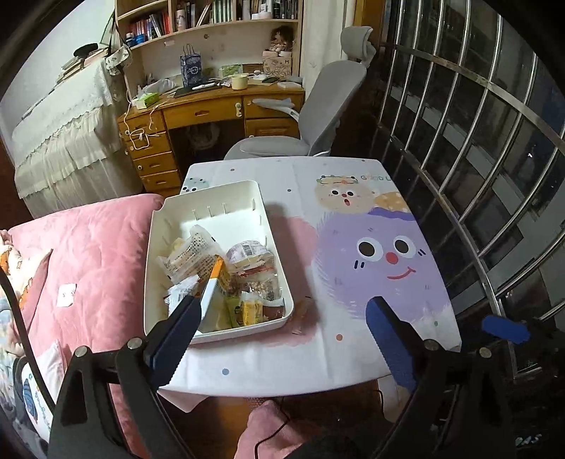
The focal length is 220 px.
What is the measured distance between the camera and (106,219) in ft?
2.22

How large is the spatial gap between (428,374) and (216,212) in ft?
1.71

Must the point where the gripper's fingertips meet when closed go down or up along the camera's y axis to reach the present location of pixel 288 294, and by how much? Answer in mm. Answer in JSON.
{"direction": "down", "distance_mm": 50}

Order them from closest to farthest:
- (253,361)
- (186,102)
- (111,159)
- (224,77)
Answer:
1. (253,361)
2. (186,102)
3. (111,159)
4. (224,77)

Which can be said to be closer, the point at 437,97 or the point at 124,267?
the point at 437,97

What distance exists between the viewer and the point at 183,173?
55.99 inches

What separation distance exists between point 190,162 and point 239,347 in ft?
5.13

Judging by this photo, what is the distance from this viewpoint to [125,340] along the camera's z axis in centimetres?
46.0

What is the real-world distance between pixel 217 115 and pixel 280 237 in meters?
1.01

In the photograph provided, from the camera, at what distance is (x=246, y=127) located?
1179 millimetres

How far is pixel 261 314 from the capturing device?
13.13 inches

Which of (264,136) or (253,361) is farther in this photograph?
(264,136)

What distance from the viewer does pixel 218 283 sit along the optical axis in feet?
1.06

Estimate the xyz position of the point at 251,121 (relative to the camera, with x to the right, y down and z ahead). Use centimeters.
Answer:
(-17.8, -70.1, 115.5)

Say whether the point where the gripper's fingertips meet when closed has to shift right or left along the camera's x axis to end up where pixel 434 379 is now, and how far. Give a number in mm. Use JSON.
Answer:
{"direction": "right", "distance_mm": 56}

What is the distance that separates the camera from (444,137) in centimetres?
46.6

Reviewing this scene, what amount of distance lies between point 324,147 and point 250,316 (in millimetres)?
720

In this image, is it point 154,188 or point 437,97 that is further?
point 154,188

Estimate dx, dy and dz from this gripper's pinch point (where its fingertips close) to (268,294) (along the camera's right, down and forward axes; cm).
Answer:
(-2.3, 6.2, 24.6)

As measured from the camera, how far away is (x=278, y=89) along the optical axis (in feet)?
3.32

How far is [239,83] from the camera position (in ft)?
3.19

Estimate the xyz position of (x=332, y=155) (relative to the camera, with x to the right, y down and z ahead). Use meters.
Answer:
(0.282, -0.463, 1.115)

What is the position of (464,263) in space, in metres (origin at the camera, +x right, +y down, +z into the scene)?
(0.508, 0.065, 0.443)

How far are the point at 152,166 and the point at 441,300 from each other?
5.528 feet

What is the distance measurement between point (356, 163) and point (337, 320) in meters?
0.53

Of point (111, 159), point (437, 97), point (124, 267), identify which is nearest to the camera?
point (437, 97)

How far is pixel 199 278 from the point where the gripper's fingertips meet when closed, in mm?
277
